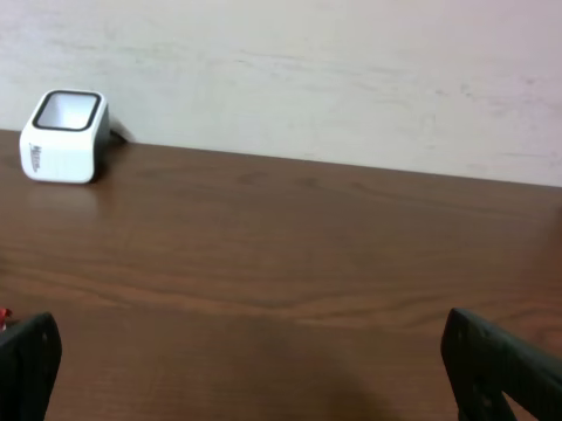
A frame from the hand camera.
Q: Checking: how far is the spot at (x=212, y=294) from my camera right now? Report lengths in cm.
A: Roughly 33.2 cm.
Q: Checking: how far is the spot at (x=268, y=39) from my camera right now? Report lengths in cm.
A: Roughly 52.2 cm.
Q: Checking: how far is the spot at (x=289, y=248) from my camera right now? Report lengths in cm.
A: Roughly 40.6 cm.
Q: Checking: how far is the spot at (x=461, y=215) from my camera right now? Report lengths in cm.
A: Roughly 52.7 cm.
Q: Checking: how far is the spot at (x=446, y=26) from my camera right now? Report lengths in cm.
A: Roughly 53.0 cm.
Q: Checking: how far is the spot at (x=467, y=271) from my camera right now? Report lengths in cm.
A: Roughly 42.1 cm.
